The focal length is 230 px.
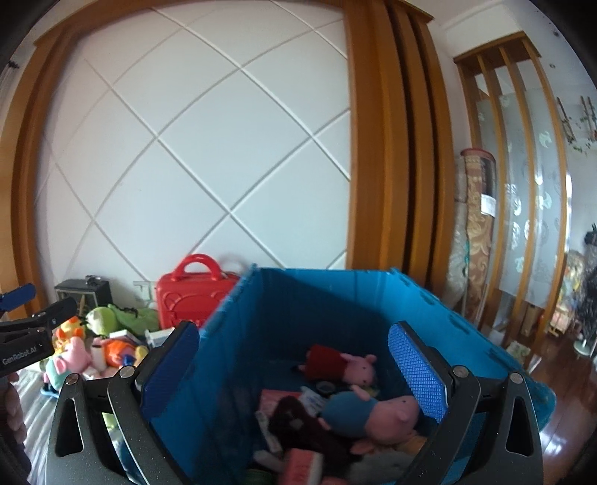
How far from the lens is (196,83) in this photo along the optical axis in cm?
64.1

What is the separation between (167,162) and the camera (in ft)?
2.27

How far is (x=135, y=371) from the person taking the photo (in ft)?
0.21

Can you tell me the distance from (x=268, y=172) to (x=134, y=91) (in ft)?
2.27

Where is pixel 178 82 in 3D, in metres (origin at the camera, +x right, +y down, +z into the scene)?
(-0.445, -0.666, 0.623)

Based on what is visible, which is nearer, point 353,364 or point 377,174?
point 353,364

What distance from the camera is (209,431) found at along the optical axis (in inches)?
7.85

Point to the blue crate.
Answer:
[261,321]

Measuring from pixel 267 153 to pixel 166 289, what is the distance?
22.40 inches

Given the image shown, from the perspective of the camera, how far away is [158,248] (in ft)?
2.46

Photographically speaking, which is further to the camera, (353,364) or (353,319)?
(353,319)

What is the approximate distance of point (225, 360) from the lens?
0.30 m

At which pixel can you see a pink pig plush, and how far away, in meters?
(347, 367), 0.518 meters

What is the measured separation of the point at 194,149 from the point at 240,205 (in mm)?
274

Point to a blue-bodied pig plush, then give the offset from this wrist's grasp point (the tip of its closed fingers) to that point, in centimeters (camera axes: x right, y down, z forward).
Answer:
(373, 412), offset (13.6, 23.5, 18.2)

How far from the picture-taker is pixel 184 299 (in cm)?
63.6

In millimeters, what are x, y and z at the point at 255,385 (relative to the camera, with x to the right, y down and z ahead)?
(-84, 283, 439)

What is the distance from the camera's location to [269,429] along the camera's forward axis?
0.33 metres

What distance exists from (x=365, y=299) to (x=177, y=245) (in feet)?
2.17

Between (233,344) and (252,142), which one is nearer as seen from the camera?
(233,344)
